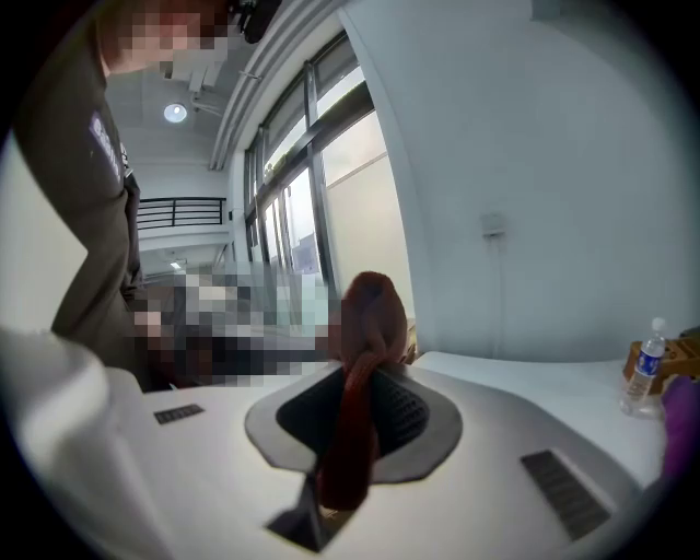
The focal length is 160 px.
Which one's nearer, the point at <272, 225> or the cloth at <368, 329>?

The nearer one is the cloth at <368, 329>.

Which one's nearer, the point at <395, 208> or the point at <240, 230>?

The nearer one is the point at <395, 208>.

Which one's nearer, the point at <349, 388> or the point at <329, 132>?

The nearer one is the point at <349, 388>.

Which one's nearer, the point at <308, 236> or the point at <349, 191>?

The nearer one is the point at <349, 191>.

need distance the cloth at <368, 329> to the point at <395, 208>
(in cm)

Close to 113 cm.

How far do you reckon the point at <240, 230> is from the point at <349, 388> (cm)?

Around 431 cm.

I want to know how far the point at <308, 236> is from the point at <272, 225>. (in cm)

Roughly 104 cm.

